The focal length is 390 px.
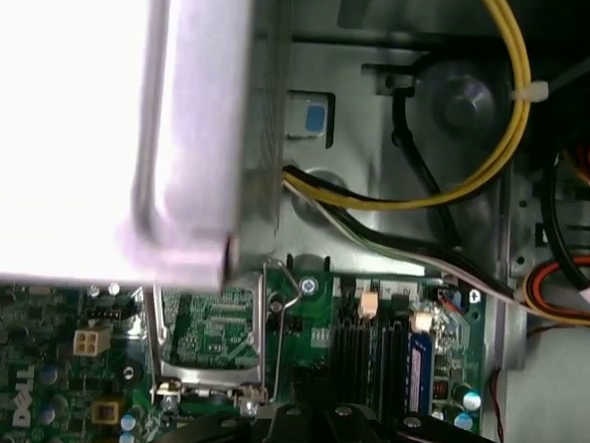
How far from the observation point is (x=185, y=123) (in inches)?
1.32

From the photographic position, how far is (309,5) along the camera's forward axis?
16.2 cm

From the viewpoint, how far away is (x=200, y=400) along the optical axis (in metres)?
0.169

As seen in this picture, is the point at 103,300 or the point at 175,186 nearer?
the point at 175,186

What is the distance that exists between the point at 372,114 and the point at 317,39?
0.149ft

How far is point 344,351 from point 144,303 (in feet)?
0.296

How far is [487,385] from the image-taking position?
18.1 centimetres

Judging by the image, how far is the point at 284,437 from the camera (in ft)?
0.281

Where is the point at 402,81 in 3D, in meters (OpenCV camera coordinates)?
(0.050, -0.066, 0.185)

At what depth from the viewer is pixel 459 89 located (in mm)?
191

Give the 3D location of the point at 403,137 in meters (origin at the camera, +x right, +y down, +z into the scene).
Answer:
(0.051, -0.039, 0.186)

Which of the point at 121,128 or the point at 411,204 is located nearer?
the point at 121,128

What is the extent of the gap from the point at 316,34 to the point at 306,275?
0.112 metres

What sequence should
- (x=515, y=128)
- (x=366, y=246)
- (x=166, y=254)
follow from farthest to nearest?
(x=366, y=246) → (x=515, y=128) → (x=166, y=254)

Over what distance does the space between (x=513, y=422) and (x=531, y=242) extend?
0.086 meters

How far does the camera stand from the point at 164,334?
0.172 m

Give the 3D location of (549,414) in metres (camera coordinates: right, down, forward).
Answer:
(0.121, 0.092, 0.186)

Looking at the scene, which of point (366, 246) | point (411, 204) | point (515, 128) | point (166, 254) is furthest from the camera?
point (366, 246)

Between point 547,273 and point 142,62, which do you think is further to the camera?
point 547,273

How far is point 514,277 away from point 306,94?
12.8 cm

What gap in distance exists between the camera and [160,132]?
33 millimetres

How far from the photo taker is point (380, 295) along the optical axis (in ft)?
0.569

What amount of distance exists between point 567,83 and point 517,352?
116 mm
